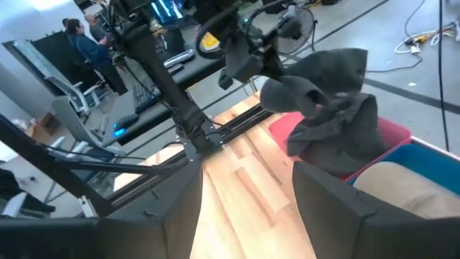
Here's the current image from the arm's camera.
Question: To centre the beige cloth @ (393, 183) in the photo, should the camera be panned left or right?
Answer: right

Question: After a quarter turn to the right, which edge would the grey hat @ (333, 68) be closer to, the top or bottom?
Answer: bottom

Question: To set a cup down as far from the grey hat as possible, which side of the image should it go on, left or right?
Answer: left

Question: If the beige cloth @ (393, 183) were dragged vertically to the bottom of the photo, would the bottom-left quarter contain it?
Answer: no

